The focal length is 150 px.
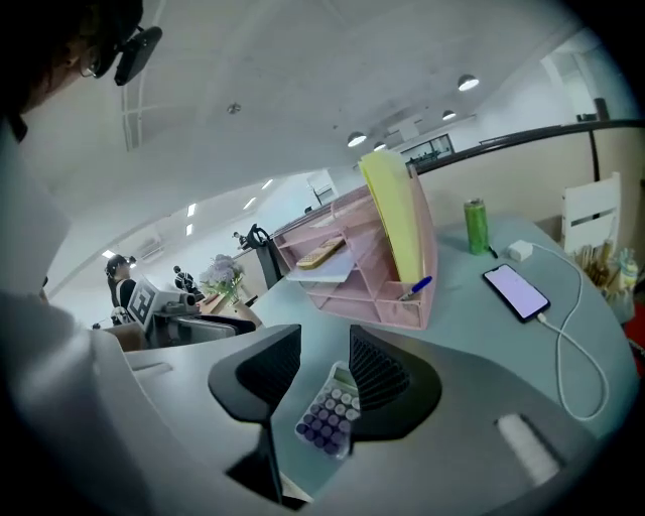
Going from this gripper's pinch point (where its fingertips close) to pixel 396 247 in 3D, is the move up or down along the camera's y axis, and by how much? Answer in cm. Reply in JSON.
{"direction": "up", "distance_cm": 6.0}

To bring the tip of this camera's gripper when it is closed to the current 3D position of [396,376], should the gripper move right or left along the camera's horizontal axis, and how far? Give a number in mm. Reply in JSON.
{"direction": "right", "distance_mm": 41}

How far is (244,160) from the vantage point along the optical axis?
8.422ft

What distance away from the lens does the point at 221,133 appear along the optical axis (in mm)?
2125

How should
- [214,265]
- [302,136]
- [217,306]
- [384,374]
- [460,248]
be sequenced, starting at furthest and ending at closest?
[302,136] > [217,306] > [214,265] > [460,248] > [384,374]

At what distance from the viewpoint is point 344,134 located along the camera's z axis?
431.5cm

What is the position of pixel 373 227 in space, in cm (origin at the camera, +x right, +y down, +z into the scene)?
(10.3, -5.0, 30.5)

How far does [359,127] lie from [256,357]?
6.12 metres

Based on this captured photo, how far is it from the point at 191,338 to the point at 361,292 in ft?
1.02

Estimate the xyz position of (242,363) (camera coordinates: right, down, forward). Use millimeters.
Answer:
(-31, 43, 46)

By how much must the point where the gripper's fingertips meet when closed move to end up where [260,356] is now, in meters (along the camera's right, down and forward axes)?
(-0.021, -0.006, -0.050)

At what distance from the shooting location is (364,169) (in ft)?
0.76

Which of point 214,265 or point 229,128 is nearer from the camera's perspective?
point 214,265

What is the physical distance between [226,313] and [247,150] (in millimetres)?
3035

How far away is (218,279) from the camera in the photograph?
1.359 feet

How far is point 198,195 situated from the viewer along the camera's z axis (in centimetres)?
205.5

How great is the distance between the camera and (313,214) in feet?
2.89

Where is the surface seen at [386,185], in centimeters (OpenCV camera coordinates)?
(10.2, -10.6, 22.5)

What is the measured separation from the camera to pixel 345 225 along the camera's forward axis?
9.64 inches

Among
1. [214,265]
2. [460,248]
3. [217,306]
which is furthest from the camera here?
[217,306]

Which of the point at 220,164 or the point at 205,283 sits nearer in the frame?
the point at 205,283

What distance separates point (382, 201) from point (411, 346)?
0.23 meters

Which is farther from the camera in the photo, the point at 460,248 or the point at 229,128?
the point at 229,128

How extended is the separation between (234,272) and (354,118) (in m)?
5.43

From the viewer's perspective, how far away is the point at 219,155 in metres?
2.20

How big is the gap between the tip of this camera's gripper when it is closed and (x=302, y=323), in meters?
0.40

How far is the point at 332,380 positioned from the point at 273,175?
3.66 m
